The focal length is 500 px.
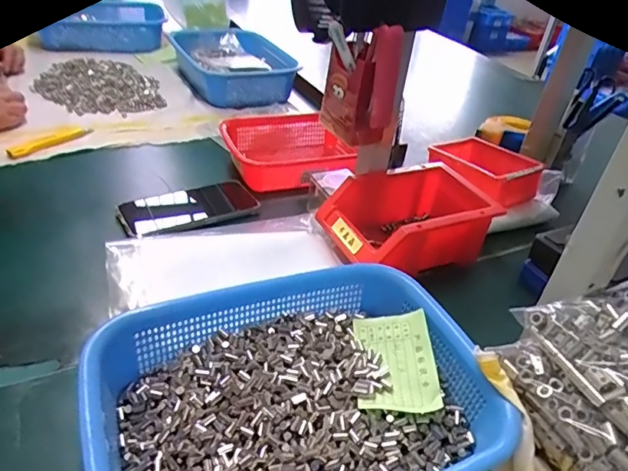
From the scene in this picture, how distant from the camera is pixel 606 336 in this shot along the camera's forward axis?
1.156 feet

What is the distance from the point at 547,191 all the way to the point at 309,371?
1.583 feet

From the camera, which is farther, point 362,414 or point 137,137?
point 137,137

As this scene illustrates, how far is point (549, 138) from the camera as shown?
2.509ft

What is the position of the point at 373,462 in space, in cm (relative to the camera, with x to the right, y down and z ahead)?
(4.2, 16.1, 35.1)

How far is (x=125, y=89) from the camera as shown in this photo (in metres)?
0.907

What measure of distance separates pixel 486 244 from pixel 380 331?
0.261 m

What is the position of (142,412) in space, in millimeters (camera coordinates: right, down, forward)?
(-129, 133, 371)

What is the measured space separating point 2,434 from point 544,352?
41.2 centimetres

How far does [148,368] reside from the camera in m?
0.410

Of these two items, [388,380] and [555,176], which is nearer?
[388,380]

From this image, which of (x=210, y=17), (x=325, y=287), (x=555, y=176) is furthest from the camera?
(x=210, y=17)

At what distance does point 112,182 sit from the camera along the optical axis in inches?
28.06

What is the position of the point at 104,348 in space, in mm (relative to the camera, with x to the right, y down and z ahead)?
(-156, 84, 370)

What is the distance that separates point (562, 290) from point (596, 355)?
0.073 m

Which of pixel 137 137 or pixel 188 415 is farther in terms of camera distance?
pixel 137 137

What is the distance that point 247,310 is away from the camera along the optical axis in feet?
1.419

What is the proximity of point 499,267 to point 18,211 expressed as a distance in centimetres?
59.6

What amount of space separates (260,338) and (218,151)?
1.630 feet

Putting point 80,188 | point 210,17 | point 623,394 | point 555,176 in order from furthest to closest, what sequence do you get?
point 210,17, point 555,176, point 80,188, point 623,394

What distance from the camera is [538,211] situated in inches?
26.36

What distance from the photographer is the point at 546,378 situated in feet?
1.175

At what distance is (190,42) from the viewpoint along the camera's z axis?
3.323ft
